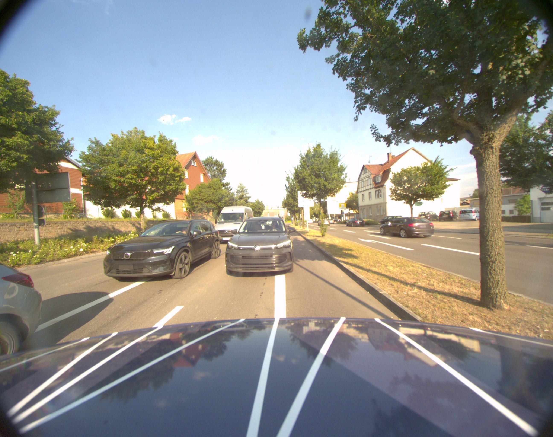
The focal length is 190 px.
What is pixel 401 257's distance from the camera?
297 inches

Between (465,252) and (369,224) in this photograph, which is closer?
(465,252)

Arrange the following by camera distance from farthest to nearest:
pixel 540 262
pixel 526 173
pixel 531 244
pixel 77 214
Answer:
1. pixel 77 214
2. pixel 526 173
3. pixel 531 244
4. pixel 540 262

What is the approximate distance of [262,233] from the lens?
6.50 metres

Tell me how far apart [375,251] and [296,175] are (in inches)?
261

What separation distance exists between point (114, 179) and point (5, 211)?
1241 cm

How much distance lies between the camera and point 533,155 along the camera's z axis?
10.9 meters

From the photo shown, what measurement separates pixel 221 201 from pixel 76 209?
14.3 metres

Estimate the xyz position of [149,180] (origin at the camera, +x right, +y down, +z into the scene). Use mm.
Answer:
(-10356, -3247, 15679)

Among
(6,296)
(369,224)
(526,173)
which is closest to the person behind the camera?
(6,296)

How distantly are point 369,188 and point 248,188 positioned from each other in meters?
29.8

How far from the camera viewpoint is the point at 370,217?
38772 mm

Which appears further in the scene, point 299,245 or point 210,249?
point 299,245

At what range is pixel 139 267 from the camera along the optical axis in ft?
15.0

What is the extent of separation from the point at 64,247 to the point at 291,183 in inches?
789

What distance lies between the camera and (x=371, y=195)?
37975 millimetres

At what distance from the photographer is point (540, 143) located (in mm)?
10746

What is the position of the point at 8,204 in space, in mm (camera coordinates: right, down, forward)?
(-21652, -1264, 15600)

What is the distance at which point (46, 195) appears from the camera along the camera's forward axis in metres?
9.36

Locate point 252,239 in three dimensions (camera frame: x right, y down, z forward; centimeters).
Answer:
(-72, 55, 555)

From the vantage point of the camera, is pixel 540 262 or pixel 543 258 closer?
pixel 540 262

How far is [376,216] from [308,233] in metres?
23.5

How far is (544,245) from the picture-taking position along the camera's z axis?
9.13 m
